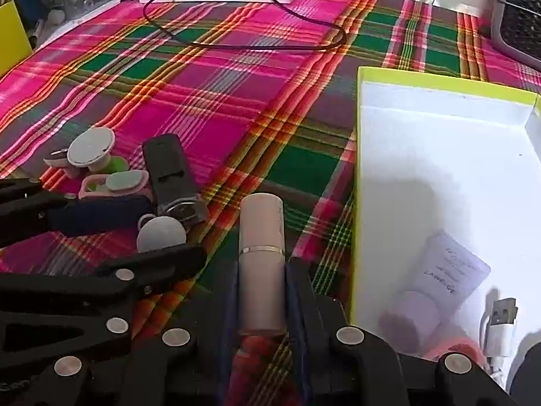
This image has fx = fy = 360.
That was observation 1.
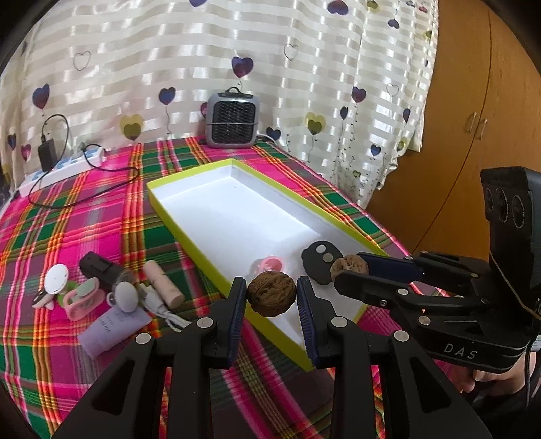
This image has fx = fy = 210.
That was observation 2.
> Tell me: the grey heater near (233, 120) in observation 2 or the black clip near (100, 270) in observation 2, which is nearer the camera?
the black clip
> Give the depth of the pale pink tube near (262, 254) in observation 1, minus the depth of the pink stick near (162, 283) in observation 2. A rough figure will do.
-4 cm
